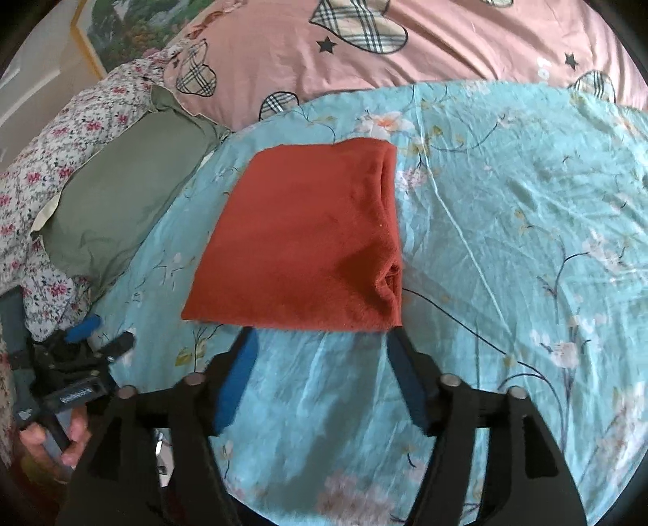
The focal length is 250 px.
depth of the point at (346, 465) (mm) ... 128
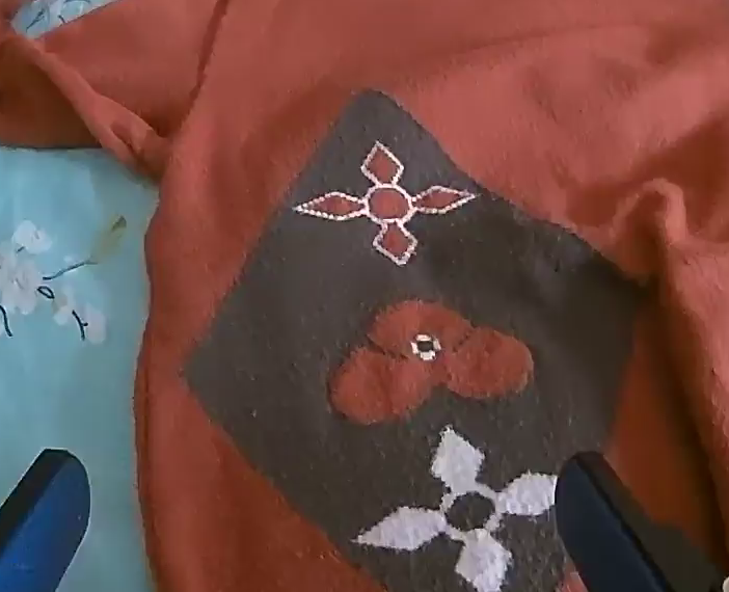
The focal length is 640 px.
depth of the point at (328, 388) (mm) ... 219
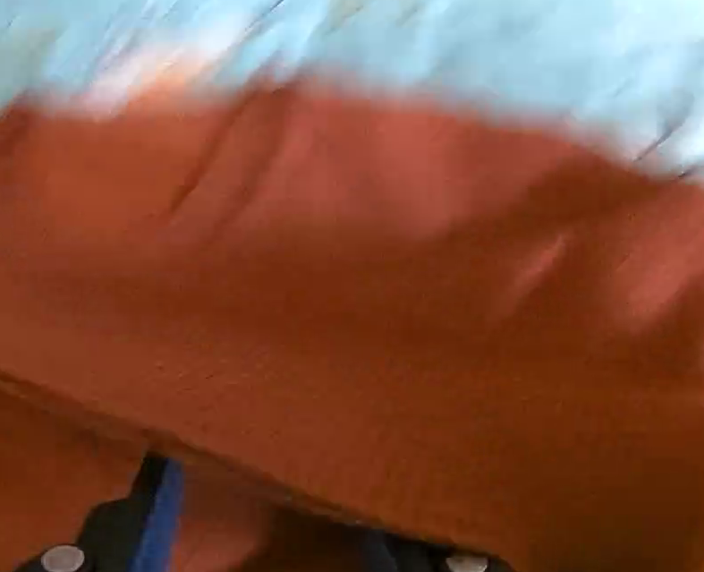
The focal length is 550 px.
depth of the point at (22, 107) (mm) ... 242
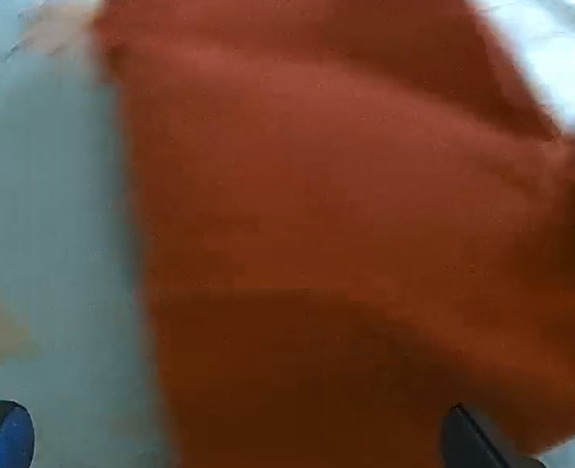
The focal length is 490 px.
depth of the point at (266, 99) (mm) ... 235
